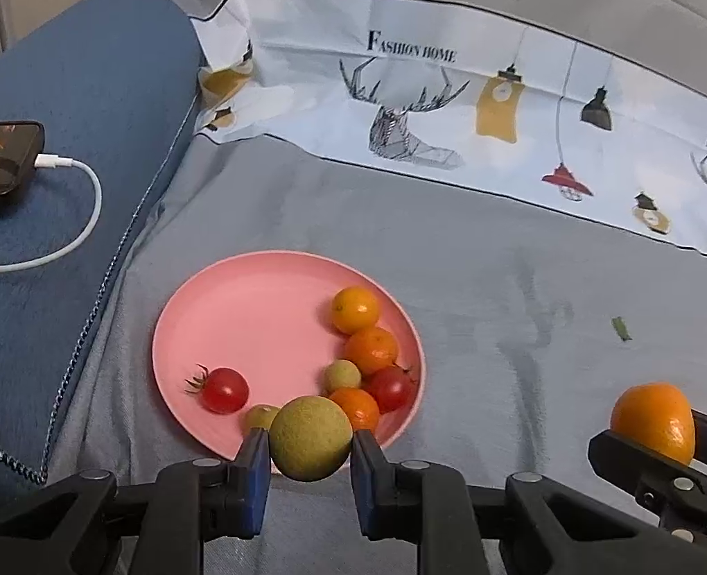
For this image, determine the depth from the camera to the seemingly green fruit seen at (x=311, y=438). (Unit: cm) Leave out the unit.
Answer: 13.6
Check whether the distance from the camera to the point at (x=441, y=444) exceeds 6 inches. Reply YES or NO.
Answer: YES
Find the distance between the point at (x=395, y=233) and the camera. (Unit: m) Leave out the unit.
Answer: 0.517
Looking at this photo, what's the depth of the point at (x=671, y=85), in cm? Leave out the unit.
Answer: 67.1
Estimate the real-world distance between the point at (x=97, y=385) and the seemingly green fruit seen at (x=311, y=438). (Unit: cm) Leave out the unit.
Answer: 23.9
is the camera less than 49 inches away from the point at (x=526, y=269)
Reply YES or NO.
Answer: YES
